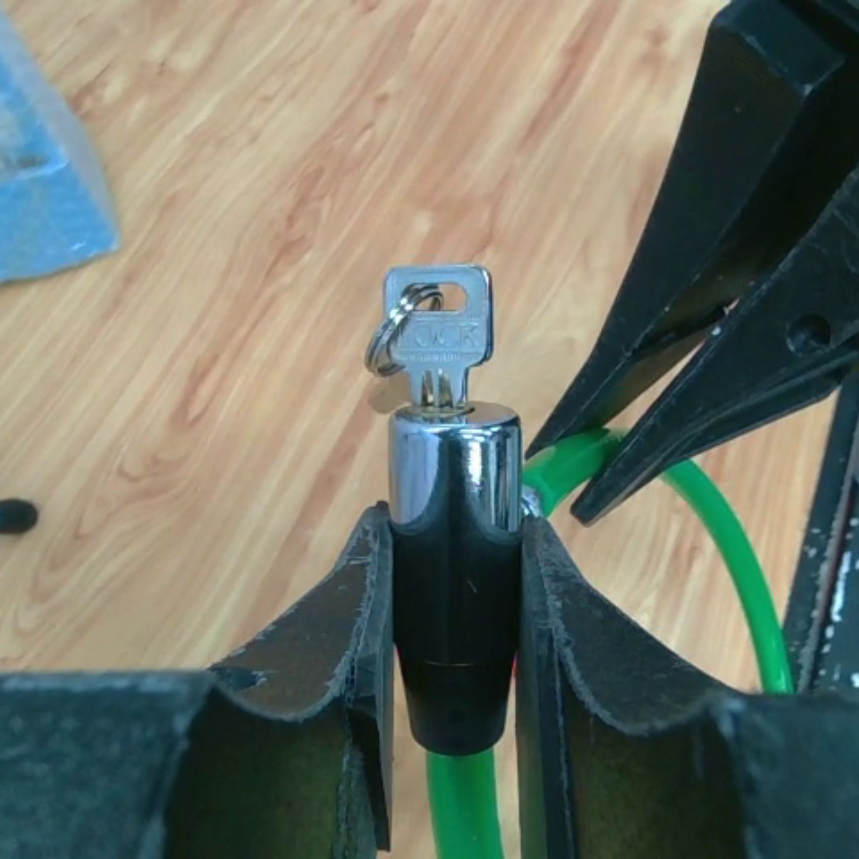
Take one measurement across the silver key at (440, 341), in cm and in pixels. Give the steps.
True size: about 2.3 cm
Edge pixels: (437, 265), (443, 406)
Size in the image = sqrt((443 - 437)^2 + (406 - 265)^2) = 141 px
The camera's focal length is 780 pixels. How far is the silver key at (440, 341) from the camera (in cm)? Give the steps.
Distance = focal length * true size / size in the image = 780 * 2.3 / 141 = 12.7 cm
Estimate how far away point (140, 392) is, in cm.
45.5
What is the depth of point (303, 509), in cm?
43.5
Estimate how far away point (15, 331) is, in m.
0.46
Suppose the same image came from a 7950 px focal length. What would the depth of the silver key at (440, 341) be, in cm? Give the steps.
Distance = focal length * true size / size in the image = 7950 * 2.3 / 141 = 129.7 cm
